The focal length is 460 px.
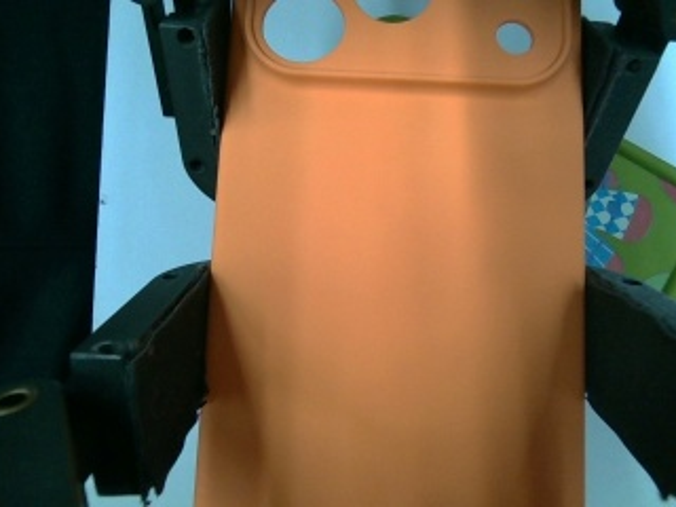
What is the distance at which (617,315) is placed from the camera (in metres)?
0.07

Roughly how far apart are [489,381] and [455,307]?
0.01 meters

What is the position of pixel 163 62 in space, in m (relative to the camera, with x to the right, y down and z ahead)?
(-0.034, -0.037, 0.089)

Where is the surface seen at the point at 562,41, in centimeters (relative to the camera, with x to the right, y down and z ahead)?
(4.1, -3.9, 8.2)

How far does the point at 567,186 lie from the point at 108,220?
161 millimetres

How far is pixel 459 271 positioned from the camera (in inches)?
3.14

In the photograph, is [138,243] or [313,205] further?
[138,243]

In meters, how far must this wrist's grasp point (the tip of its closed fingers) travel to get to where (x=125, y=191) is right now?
0.12

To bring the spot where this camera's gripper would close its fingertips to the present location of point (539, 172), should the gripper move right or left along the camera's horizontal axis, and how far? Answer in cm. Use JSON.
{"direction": "right", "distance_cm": 2.5}

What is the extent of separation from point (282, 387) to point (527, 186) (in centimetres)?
5.5

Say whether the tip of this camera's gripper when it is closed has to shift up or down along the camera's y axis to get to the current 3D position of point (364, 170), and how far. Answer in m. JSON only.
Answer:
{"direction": "up", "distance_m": 0.021}

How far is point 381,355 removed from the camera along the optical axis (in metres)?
0.08

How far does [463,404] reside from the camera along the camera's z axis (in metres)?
0.08

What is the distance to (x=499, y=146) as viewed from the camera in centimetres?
8.1

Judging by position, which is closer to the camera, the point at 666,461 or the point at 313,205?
the point at 666,461

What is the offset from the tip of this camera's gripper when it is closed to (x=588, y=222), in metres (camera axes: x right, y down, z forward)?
(0.082, -0.018, 0.055)

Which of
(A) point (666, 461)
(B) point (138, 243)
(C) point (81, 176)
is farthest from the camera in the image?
(C) point (81, 176)

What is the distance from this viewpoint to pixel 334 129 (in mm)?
82

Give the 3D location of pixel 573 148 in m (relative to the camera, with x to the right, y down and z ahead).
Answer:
(0.043, -0.019, 0.082)

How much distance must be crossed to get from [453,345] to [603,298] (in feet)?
0.08

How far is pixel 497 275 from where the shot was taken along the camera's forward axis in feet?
0.26

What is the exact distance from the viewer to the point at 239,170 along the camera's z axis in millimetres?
84

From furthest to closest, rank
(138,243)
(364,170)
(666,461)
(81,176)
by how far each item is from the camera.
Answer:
(81,176) → (138,243) → (364,170) → (666,461)

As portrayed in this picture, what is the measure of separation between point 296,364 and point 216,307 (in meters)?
0.02

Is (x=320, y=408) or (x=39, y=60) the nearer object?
(x=320, y=408)

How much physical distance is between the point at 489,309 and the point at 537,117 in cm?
3.6

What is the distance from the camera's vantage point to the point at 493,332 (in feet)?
0.26
